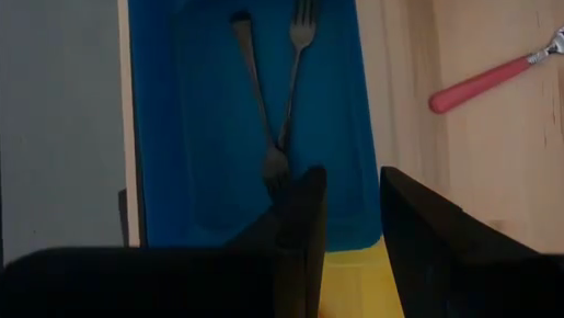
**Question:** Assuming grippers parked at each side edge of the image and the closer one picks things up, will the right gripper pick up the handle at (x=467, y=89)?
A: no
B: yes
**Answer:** B

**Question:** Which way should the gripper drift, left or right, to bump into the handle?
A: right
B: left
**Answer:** A

